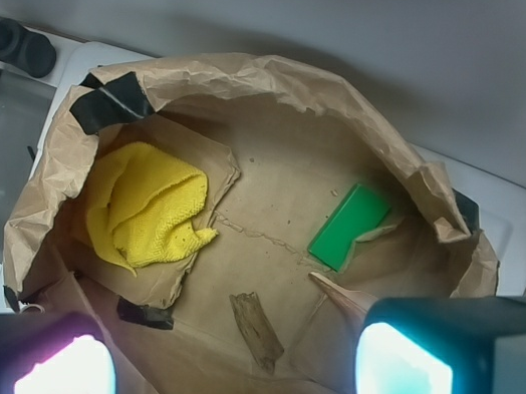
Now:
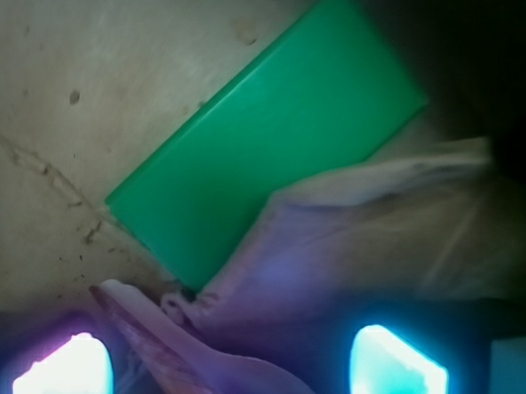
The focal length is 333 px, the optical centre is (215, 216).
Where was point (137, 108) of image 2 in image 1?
[311, 217]
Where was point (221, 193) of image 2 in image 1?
[343, 237]
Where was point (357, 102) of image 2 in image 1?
[375, 206]
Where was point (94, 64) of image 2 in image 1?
[297, 207]
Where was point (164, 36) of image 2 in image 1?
[315, 195]
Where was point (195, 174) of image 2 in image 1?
[335, 233]
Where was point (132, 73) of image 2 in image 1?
[308, 207]
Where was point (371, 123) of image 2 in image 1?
[381, 210]
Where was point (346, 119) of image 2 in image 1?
[373, 211]
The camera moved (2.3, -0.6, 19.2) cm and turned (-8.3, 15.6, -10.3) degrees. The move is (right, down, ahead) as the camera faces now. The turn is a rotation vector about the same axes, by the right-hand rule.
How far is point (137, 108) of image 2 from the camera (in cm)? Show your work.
Same point in image 1: (311, 217)
Lens distortion: small
Without the rotation = (311, 217) rotated by (8.3, -15.6, 10.3) degrees = (221, 178)
Disparity in x = 221 - 137 = 84 px
Pixels from centre = 221 - 215 = 6 px
Depth = (focal length × move right - pixels from centre × move ahead) / disparity = (333 × 2.3 - 6 × 19.2) / 84 = (765.9 - 115.2) / 84 = 650.7 / 84 = 7.7 cm
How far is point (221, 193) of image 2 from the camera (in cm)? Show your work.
Same point in image 1: (343, 237)
Lens distortion: small
Without the rotation = (343, 237) rotated by (8.3, -15.6, 10.3) degrees = (246, 202)
Disparity in x = 246 - 221 = 25 px
Pixels from centre = 246 - 215 = 31 px
Depth = (focal length × move right - pixels from centre × move ahead) / disparity = (333 × 2.3 - 31 × 19.2) / 25 = (765.9 - 595.2) / 25 = 170.7 / 25 = 6.8 cm
